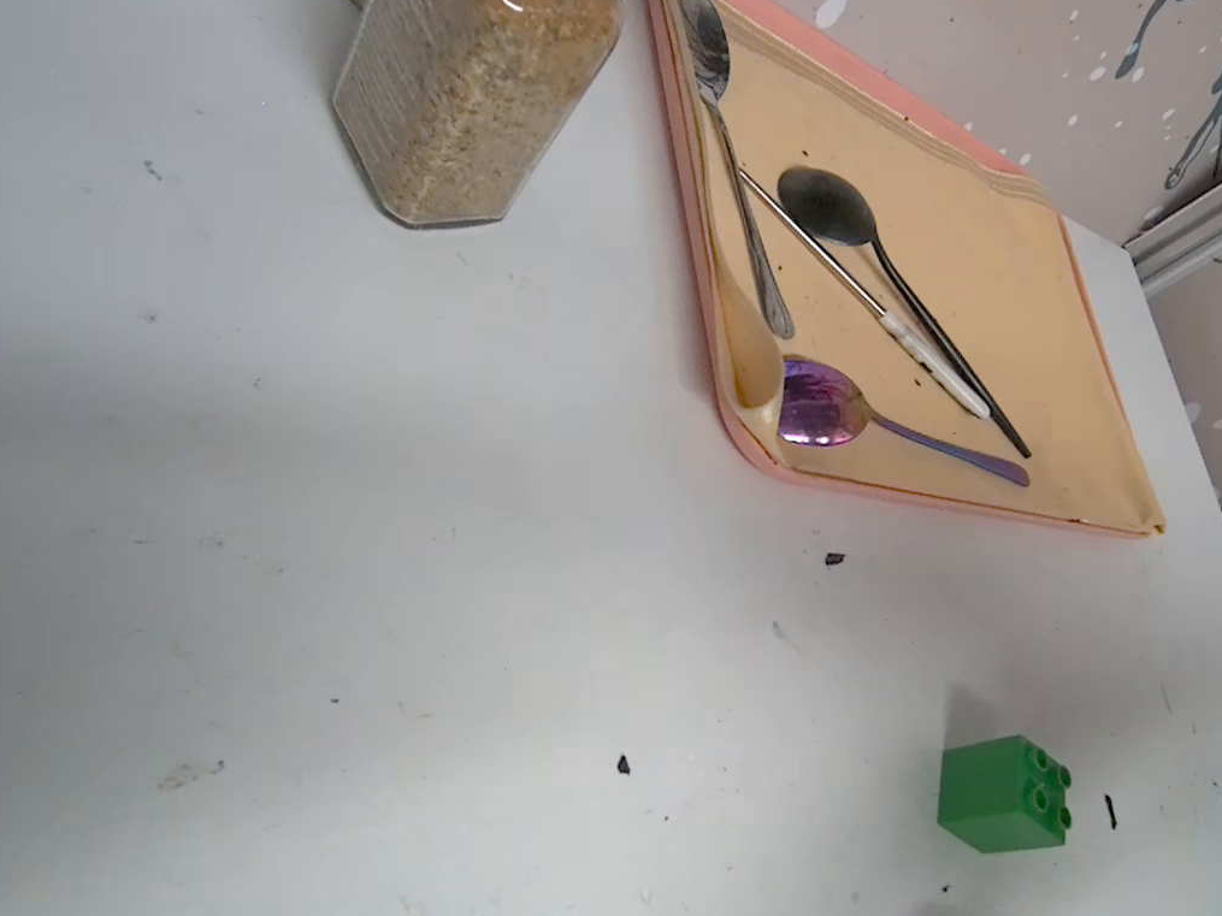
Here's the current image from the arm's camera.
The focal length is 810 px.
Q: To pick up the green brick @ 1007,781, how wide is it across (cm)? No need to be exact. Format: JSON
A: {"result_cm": 5}
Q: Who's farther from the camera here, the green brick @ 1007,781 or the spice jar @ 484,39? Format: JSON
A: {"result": "green brick"}
